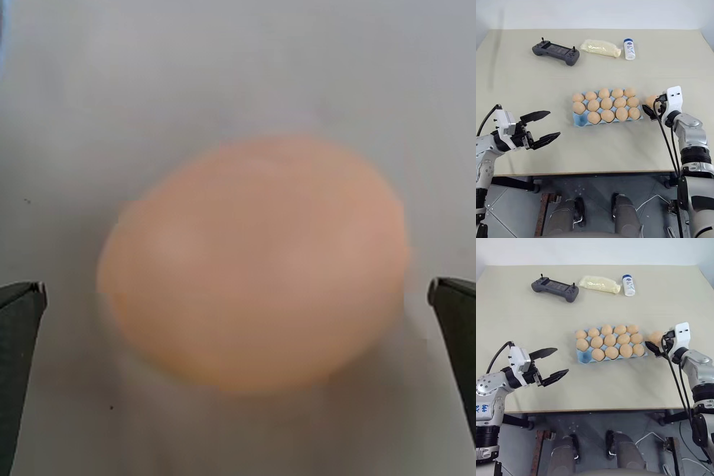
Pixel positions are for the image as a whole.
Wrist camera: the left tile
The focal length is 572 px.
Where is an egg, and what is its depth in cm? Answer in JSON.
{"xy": [255, 261], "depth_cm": 8.2}
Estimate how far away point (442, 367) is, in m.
0.10
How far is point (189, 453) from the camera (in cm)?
9.8
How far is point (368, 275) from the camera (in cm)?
9.3
